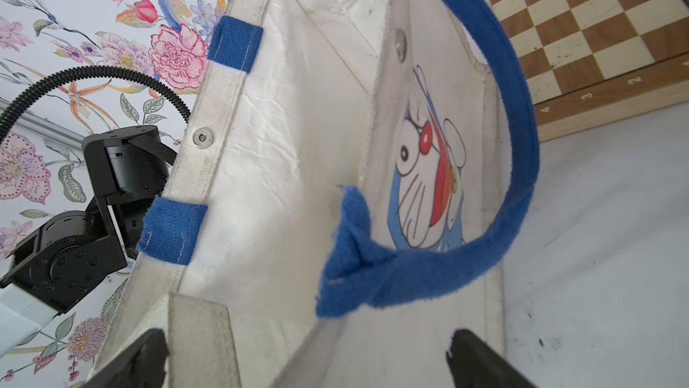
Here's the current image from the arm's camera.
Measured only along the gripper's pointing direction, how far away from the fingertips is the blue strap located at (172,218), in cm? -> 10.7 centimetres
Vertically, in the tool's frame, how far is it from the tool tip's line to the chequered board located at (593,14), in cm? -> 9.5 centimetres up
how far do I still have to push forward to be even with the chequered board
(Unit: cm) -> 21.1 centimetres
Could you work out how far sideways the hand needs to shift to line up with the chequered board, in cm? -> 23.4 centimetres to the right
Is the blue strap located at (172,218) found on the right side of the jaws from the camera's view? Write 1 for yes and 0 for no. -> 0
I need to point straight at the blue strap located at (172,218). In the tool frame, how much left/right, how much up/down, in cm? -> 9.4 centimetres to the left; 2.4 centimetres down
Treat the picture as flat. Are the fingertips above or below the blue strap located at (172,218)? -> below
